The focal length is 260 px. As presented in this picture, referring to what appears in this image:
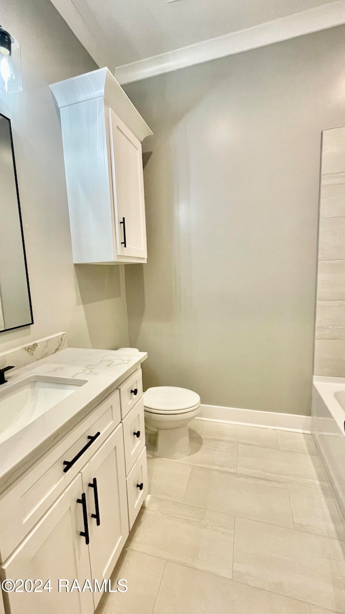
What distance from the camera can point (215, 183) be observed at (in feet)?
6.21

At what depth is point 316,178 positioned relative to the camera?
1725 mm

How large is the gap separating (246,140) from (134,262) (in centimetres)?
115

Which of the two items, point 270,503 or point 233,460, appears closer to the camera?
point 270,503

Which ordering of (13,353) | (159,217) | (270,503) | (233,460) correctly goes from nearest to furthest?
(13,353)
(270,503)
(233,460)
(159,217)

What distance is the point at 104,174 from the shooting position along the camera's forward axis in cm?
137

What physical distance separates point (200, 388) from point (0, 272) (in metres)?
1.66

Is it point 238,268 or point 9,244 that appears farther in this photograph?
point 238,268

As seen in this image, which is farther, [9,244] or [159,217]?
[159,217]

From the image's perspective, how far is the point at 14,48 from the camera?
0.98 meters

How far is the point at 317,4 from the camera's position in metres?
1.53

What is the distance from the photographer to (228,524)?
1.30 m

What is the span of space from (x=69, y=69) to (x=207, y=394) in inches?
92.4

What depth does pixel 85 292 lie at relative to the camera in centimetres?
164

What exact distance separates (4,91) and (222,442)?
7.56 feet

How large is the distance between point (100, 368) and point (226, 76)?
2.07m

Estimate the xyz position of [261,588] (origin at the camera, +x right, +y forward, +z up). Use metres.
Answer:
(0.36, 1.04, -1.12)

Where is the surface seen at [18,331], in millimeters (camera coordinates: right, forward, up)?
(-687, 1159, -107)

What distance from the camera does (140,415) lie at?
130 centimetres

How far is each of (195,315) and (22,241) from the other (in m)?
1.30

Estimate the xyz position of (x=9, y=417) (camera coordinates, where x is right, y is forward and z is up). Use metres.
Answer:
(-0.57, 0.91, -0.39)

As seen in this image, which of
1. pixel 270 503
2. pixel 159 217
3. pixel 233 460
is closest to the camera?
pixel 270 503

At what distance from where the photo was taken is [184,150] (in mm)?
1926
